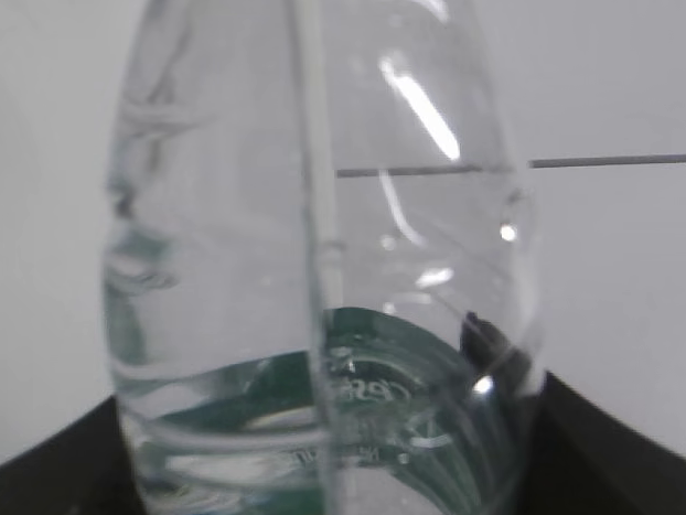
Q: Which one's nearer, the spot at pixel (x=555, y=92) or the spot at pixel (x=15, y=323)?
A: the spot at pixel (x=15, y=323)
